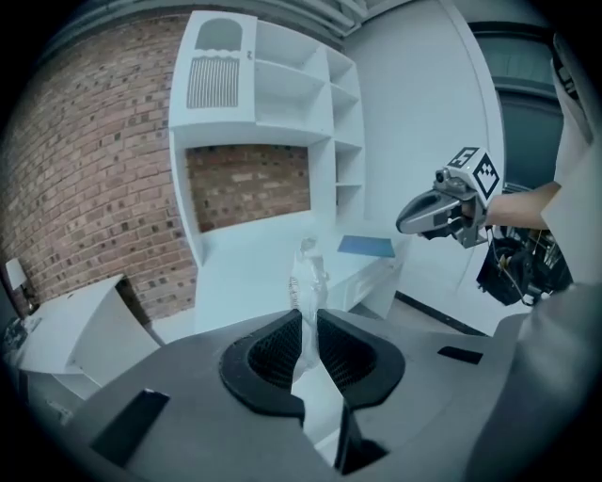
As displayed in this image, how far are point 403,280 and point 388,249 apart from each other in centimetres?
85.9

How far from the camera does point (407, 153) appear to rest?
0.806 metres

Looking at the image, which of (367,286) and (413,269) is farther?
(413,269)

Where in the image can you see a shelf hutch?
[283, 95]

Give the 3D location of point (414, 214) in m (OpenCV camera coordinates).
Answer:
(0.182, -0.044, 0.199)

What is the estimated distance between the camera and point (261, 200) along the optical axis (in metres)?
0.843

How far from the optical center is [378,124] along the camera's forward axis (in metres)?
0.882

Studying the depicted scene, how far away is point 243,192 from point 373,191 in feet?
3.359

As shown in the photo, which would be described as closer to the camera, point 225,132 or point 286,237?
point 225,132

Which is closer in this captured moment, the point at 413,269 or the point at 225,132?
the point at 225,132

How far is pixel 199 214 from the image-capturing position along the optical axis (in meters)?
0.663

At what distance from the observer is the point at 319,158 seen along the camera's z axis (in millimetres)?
766

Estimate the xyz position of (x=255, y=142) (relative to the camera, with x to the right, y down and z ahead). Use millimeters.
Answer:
(-259, -519, 645)

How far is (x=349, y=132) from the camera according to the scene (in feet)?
2.625

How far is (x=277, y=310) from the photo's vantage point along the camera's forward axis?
0.301m

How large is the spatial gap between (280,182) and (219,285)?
0.724m

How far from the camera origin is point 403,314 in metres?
1.016

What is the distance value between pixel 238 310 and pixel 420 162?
129.3 centimetres
